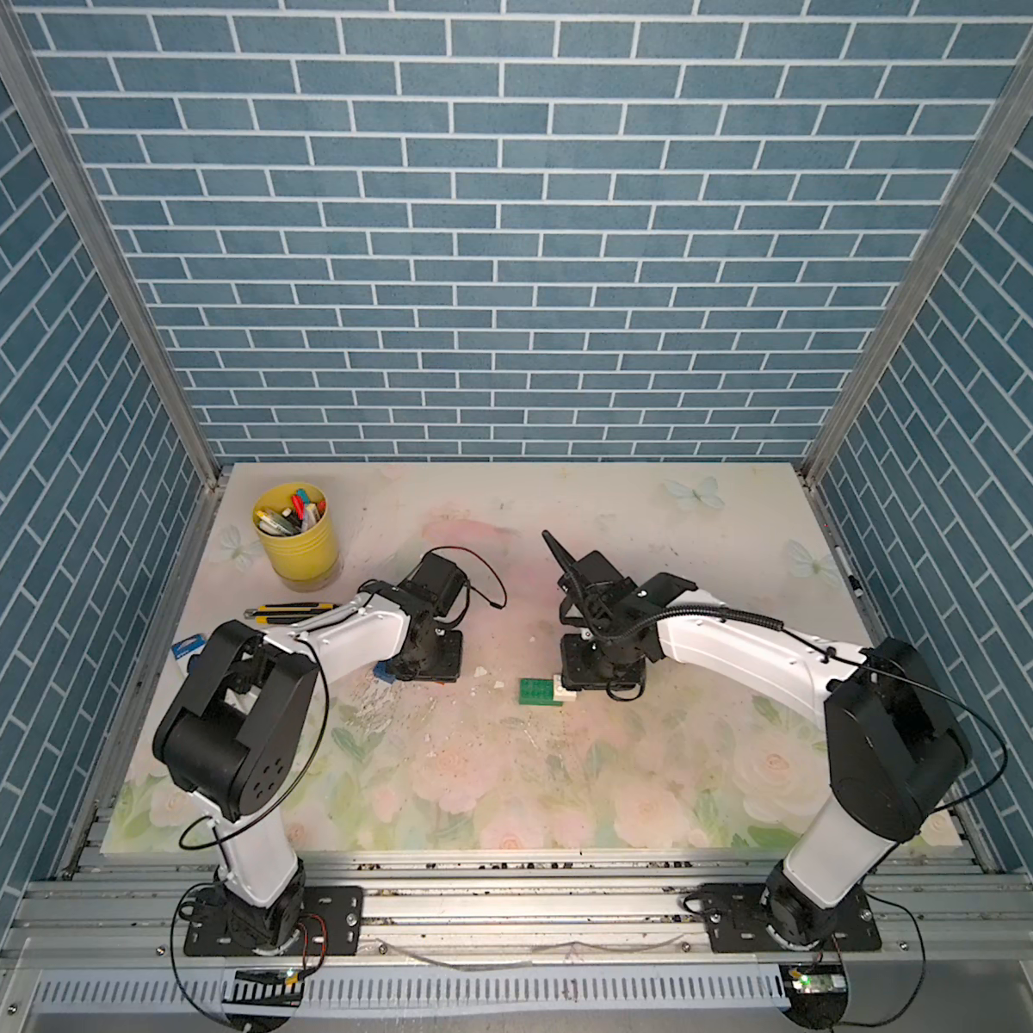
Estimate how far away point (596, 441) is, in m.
1.228
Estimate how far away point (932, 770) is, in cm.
47.7
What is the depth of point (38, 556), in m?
0.792
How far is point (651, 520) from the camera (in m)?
1.179
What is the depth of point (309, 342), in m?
1.052
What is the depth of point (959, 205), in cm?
86.5
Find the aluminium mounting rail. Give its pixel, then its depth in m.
(451, 940), 0.745 m
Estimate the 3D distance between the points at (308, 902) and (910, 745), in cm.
66.6
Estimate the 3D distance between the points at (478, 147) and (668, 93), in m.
0.241
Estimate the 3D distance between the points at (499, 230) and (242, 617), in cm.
71.4
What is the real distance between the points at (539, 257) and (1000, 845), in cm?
102.0
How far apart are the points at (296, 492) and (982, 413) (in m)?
0.989
